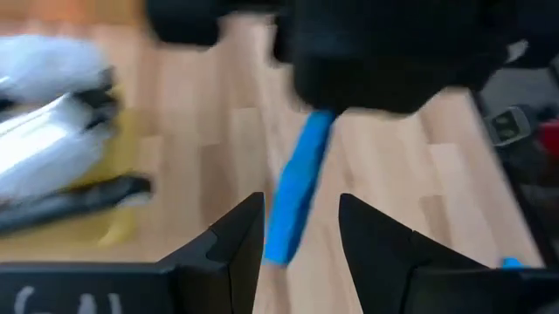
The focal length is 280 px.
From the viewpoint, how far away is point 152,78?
37.4cm

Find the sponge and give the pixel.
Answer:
(297, 188)

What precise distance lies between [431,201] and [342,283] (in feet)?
0.514

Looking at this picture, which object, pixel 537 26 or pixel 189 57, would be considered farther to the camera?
pixel 189 57

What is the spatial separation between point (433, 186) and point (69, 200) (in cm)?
39.8

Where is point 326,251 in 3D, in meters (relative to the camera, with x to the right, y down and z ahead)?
(0.051, 0.106, 0.322)

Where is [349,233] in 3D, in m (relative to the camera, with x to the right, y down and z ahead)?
(0.023, 0.025, 0.094)

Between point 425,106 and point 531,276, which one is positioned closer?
point 531,276

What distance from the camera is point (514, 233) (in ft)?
1.175

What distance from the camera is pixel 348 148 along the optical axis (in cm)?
37.3

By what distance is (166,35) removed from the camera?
0.124 metres

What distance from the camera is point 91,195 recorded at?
22.5 cm

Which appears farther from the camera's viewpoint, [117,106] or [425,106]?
[425,106]

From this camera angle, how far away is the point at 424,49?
6.7 centimetres

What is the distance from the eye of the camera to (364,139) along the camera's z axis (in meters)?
0.380

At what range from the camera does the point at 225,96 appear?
37.8 cm

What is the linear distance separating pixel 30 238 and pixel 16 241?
0.038 feet

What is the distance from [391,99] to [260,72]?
1.104ft
